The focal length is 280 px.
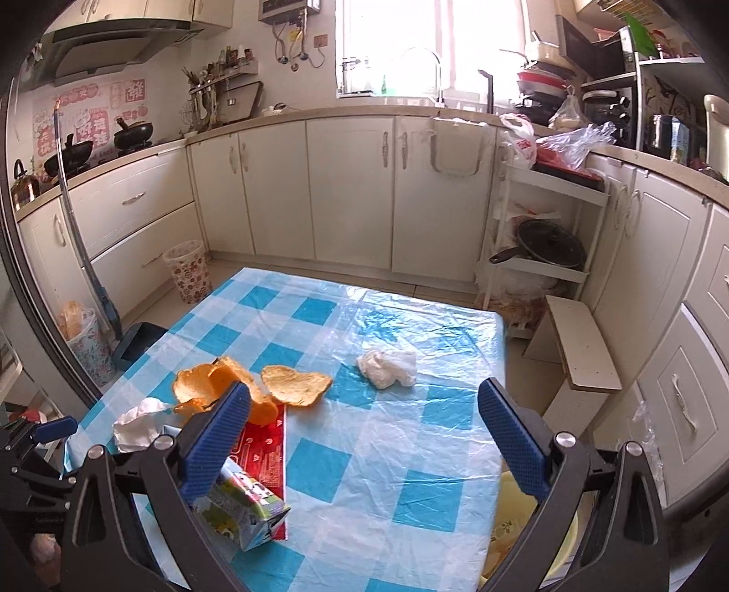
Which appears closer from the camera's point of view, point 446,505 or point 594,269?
point 446,505

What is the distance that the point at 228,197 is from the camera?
48.64 inches

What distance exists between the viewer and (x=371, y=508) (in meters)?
0.196

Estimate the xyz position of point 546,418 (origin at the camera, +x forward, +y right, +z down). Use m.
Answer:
(0.573, 0.472, 0.293)

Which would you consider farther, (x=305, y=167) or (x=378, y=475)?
(x=305, y=167)

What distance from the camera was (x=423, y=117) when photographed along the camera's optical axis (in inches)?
31.85

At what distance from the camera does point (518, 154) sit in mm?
654

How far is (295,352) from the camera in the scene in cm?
35.8

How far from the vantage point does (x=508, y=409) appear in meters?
0.085

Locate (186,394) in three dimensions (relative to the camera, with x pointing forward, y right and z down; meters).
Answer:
(0.258, -0.200, 0.100)

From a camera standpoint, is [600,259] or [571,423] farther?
[600,259]

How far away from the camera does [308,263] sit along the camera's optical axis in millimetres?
1344

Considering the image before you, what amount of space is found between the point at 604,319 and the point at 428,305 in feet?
2.060

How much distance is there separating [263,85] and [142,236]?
46.30 inches

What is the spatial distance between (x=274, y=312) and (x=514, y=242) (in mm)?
837

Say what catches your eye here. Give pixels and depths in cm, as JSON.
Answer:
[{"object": "peels", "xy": [291, 385], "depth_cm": 30.4}, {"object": "red flat wrapper", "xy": [264, 446], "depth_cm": 24.2}, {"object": "white shelf rack", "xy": [548, 268], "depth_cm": 74.8}, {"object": "wad", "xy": [387, 366], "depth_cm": 31.8}, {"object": "stool", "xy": [583, 346], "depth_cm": 56.1}]

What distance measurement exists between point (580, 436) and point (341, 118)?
53.30 inches

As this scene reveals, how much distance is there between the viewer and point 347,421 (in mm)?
276
